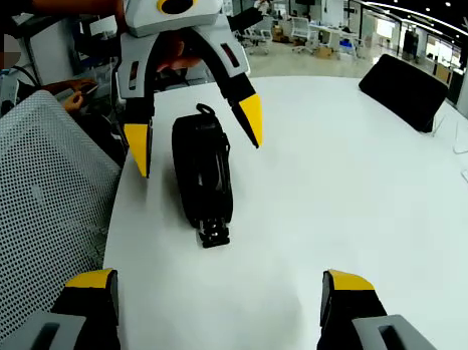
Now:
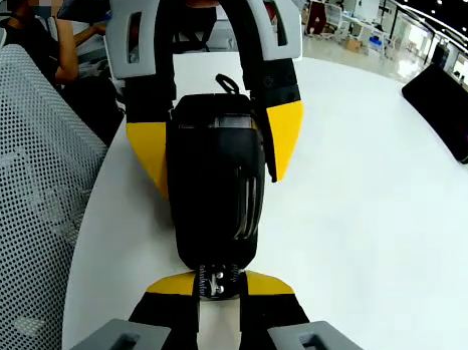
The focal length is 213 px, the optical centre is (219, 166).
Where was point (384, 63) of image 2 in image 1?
[357, 64]
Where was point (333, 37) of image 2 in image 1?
[305, 49]
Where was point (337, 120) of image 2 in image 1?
[296, 121]
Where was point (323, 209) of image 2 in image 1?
[285, 181]
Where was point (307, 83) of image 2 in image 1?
[269, 96]
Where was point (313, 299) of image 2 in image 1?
[286, 238]
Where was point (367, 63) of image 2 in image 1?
[341, 67]
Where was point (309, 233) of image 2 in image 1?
[276, 196]
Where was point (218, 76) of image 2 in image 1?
[198, 105]
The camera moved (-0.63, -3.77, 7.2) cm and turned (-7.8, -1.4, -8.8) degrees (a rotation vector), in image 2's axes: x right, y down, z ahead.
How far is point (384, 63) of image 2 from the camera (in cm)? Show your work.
Match in image 1: (357, 64)
Lens distortion: too large to triangulate
Estimated depth ≈ 241.1 cm
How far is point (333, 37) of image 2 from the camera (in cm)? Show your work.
Match in image 1: (305, 49)
Lens distortion: too large to triangulate
Estimated depth ≈ 256.4 cm
